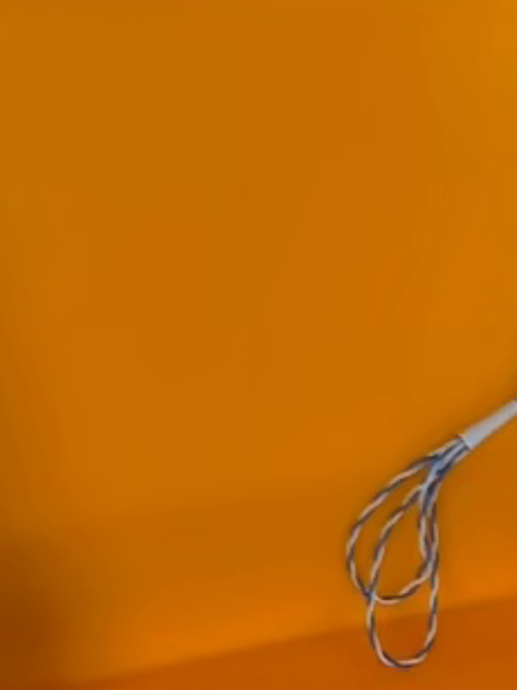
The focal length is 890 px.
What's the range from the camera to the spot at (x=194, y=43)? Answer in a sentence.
As far as I can tell, the spot at (x=194, y=43) is 9.7 in from the camera.
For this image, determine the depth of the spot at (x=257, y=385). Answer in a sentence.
The spot at (x=257, y=385) appears at a camera distance of 10.3 in.
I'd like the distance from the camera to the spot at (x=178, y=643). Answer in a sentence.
As far as I can tell, the spot at (x=178, y=643) is 10.8 in from the camera.
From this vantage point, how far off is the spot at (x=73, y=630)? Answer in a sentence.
The spot at (x=73, y=630) is at a depth of 10.8 in.
